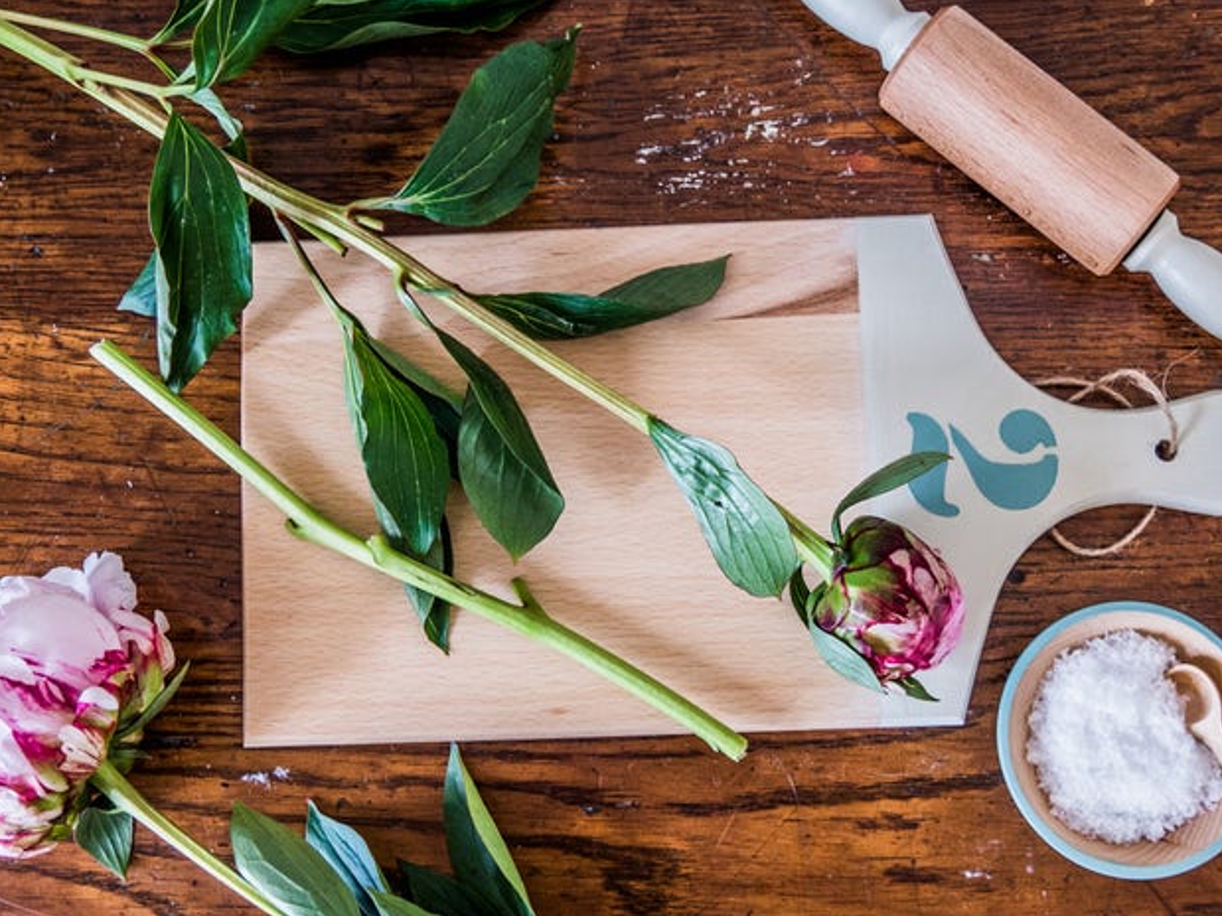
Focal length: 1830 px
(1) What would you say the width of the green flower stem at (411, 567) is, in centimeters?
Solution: 0.8
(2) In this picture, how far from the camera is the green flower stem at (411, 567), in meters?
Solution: 0.688
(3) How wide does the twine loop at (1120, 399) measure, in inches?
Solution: 2.4
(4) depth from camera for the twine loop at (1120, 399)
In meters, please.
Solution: 0.717
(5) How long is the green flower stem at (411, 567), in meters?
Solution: 0.290
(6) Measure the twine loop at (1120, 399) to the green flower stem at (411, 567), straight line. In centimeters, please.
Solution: 28.2
